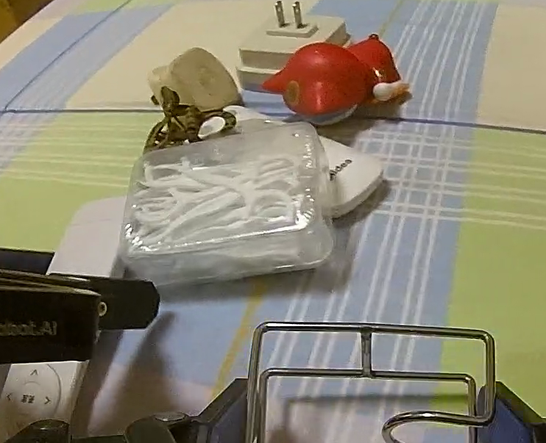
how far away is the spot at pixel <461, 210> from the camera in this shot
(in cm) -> 23.6 cm
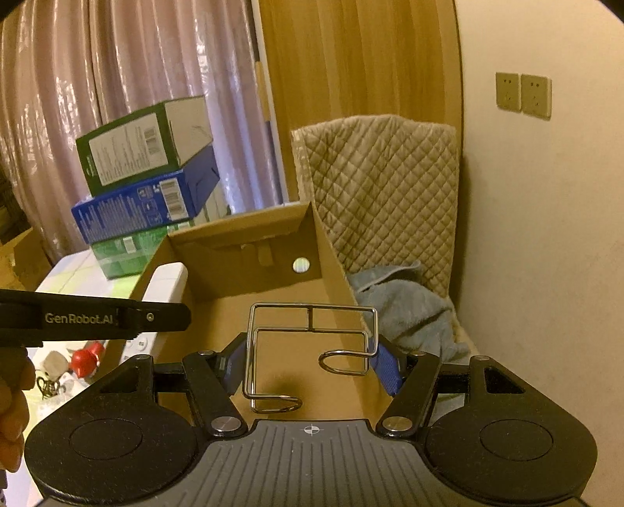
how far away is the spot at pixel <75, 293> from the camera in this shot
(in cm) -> 52.1 cm
